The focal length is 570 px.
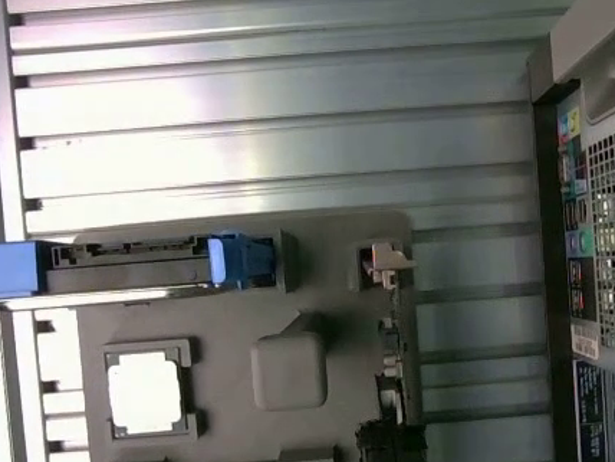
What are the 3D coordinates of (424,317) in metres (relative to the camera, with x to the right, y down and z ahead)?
(0.077, 0.056, 0.361)

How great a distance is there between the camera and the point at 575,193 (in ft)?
1.058

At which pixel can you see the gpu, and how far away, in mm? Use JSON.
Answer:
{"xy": [392, 361], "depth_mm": 286}

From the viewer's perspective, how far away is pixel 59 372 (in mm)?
381

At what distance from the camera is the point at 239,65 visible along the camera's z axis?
0.381 m

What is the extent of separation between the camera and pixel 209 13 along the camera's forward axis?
38.4 centimetres

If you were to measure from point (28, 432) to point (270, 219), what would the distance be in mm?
215

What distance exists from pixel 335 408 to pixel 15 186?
254 mm

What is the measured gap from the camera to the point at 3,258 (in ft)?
0.720

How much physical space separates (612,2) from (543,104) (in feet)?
0.355

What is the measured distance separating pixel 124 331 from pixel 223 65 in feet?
0.601

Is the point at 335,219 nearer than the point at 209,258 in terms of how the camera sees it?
No

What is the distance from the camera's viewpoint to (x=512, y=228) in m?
0.357

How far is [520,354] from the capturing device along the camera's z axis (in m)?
0.353

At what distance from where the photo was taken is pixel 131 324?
0.371 m

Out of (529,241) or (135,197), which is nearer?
(529,241)

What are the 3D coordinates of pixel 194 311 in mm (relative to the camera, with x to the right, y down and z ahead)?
(-72, 52, 368)
